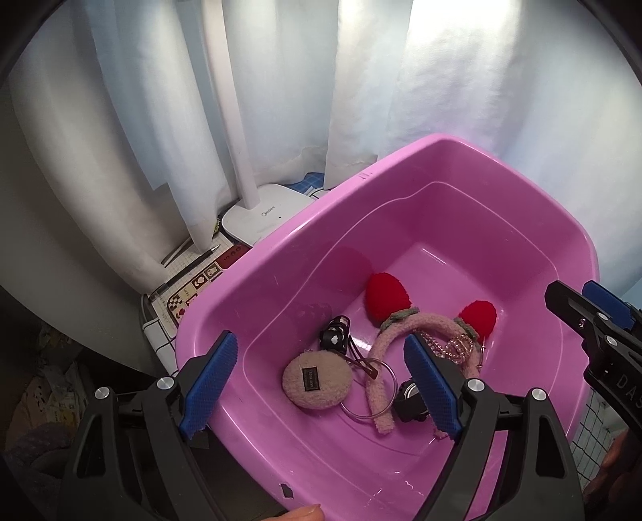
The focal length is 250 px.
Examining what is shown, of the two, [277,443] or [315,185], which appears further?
[315,185]

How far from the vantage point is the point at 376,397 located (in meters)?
0.240

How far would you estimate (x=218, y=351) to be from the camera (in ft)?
0.302

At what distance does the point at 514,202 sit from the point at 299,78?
1.167 ft

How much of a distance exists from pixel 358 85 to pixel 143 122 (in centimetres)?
28.5

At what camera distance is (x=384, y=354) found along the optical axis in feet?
0.925

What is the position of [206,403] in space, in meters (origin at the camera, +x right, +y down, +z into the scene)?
(-0.043, 0.051, 0.075)

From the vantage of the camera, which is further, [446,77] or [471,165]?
[471,165]

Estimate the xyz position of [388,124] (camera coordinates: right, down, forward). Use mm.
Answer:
(87, -186, 270)

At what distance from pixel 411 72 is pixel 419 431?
40.9 centimetres

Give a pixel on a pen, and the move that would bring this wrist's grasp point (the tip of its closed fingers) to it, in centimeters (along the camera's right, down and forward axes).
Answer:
(194, 263), offset (-21.1, -4.4, 23.8)

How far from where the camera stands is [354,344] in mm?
290

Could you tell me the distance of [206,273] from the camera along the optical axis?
1.163 ft

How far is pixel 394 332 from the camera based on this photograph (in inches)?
10.76

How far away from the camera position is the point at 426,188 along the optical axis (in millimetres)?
282

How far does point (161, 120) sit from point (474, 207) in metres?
0.398

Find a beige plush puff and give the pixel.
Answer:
(317, 380)

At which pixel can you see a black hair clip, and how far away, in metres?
(335, 339), 0.267 metres

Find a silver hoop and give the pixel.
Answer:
(389, 369)

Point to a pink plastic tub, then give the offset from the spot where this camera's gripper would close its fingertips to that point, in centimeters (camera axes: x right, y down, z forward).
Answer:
(474, 176), offset (18.9, -14.9, 11.7)

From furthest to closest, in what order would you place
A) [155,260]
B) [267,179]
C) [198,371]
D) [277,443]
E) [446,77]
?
[267,179] → [155,260] → [446,77] → [277,443] → [198,371]

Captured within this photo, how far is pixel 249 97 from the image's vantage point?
268 millimetres
